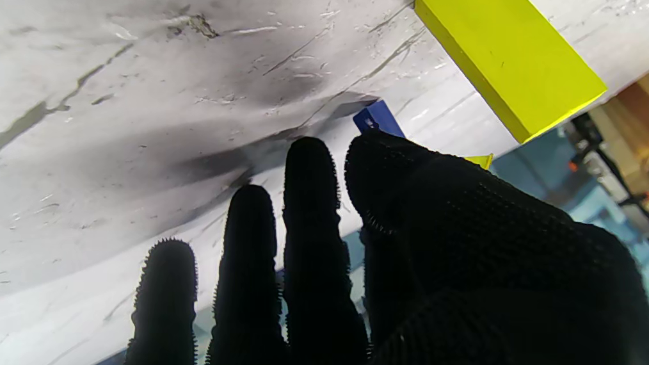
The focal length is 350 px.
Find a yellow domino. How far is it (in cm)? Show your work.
Pixel: (527, 72)
Edges: (467, 77), (543, 16)
Span in pixels = √((543 − 467)² + (77 − 16)²) = 97 px
Actual span ≈ 2.1 cm
Distance = focal length × actual span / span in pixels = 350 × 2.1 / 97 = 7.6 cm
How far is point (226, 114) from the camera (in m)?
0.085
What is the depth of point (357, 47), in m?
0.089
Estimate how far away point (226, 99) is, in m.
0.080
